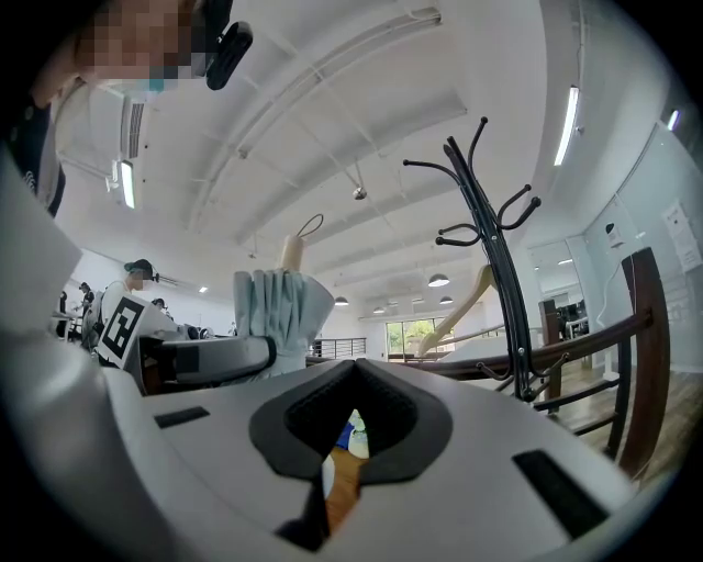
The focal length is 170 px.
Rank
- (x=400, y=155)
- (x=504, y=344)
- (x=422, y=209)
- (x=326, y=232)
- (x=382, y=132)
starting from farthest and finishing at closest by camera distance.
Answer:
(x=326, y=232)
(x=422, y=209)
(x=400, y=155)
(x=382, y=132)
(x=504, y=344)

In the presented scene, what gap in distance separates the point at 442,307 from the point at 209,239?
798.3cm

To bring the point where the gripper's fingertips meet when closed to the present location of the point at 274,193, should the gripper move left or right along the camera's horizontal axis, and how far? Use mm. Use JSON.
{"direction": "left", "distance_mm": 1537}

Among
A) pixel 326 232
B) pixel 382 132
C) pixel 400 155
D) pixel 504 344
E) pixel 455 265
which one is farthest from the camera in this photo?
pixel 455 265

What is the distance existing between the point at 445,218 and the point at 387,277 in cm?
285.0

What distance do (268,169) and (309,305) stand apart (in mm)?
3101

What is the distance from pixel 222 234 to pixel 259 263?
60.00 inches

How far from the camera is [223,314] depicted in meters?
5.47

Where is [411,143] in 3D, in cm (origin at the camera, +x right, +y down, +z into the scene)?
(80.3, -200.0, 190.2)

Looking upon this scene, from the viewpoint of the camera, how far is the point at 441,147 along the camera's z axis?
193.0 cm

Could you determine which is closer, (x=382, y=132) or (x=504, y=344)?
(x=504, y=344)

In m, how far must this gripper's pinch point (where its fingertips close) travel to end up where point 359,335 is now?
6.40

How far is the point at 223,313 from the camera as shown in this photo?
5.49 m

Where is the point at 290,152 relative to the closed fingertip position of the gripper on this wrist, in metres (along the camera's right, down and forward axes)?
(-0.958, -1.990, 1.890)

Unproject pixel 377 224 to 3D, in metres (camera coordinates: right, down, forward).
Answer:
(0.517, -1.364, 3.770)

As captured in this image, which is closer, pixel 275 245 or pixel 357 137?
pixel 357 137

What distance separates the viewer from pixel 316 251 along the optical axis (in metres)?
4.91

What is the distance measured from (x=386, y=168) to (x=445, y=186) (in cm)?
122.5

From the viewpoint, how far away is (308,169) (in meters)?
2.35

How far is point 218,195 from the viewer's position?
7.905 feet

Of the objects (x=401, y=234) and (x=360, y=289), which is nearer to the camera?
(x=401, y=234)

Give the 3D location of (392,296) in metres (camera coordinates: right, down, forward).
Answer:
(1.498, 0.600, 6.538)

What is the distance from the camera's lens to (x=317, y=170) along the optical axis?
7.842 ft

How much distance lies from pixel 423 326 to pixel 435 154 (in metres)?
5.62

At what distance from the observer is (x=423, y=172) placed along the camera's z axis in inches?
96.06

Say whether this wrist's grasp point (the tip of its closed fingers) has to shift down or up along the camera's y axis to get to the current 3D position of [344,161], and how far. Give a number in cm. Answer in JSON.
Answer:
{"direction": "up", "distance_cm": 188.8}

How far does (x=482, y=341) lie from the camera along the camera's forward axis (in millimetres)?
1627
